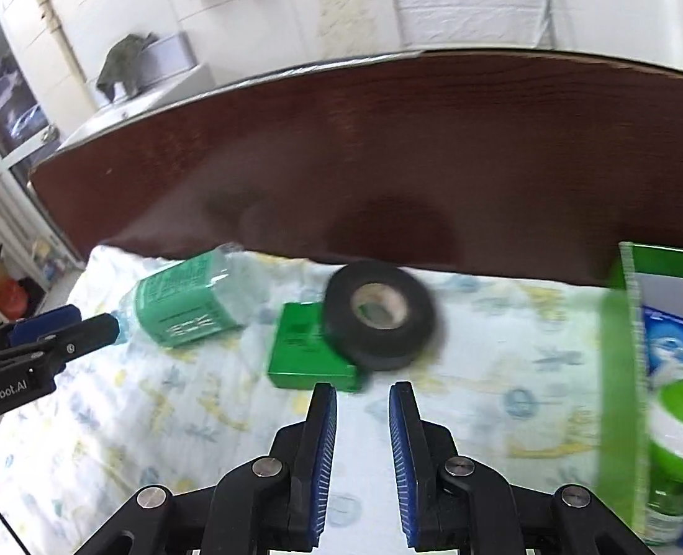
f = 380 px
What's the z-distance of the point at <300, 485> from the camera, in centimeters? 6.7 cm
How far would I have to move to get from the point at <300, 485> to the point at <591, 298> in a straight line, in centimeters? 23.1 cm
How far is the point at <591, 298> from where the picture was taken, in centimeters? 21.5 cm
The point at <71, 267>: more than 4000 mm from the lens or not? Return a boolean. False
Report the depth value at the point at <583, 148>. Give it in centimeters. 15.7 cm
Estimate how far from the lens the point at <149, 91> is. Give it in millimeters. 735 mm
